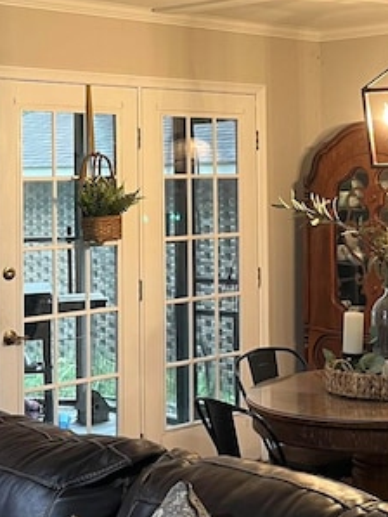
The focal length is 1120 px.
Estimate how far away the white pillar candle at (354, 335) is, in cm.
457.0
